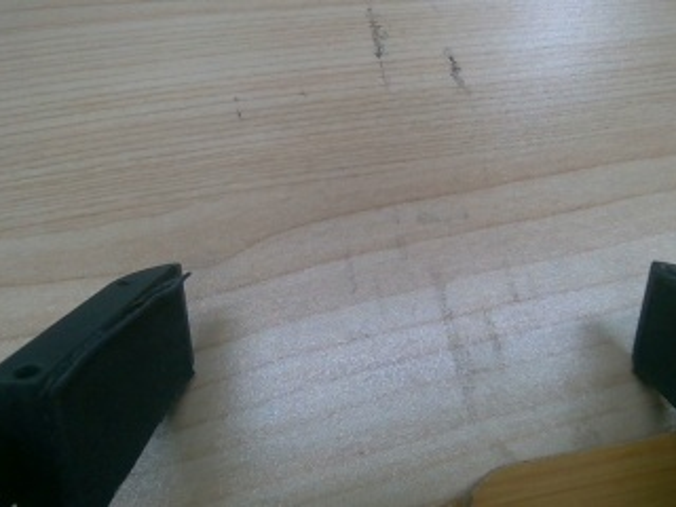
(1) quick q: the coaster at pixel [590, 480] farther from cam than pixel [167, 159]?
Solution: no
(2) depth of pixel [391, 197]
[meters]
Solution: 0.117
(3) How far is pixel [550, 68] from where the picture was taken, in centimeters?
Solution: 13.4
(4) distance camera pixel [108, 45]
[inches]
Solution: 5.8
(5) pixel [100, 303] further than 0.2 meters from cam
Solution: no
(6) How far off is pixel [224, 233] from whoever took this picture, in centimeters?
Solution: 11.6
